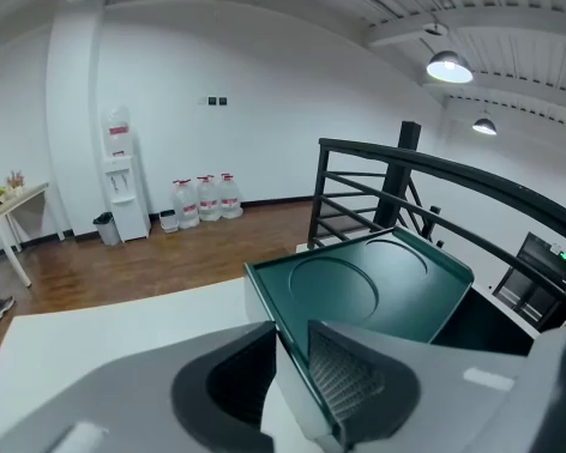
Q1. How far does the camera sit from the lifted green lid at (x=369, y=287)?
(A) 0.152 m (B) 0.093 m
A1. A

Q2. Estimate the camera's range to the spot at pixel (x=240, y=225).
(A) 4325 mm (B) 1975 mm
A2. B

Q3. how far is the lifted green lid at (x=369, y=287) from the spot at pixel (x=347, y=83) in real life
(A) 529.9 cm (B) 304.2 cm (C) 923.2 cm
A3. B

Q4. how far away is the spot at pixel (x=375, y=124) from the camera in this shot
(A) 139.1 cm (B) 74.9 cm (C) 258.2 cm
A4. C

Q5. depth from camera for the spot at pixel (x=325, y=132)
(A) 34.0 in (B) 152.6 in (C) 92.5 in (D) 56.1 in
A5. C

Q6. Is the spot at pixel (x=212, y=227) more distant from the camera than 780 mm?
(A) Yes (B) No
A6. A

